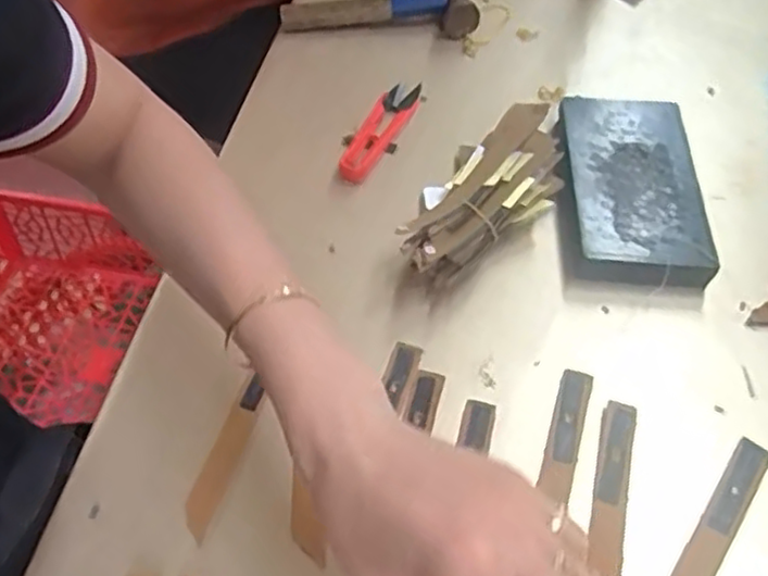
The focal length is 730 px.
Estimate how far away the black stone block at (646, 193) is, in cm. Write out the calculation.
Edge pixels: (637, 100), (637, 286)
True span ≈ 12.4 cm
Span in pixels = 286 − 100 = 186 px
Distance from the camera = focal length × true span / span in pixels = 730 × 12.4 / 186 = 48.7 cm
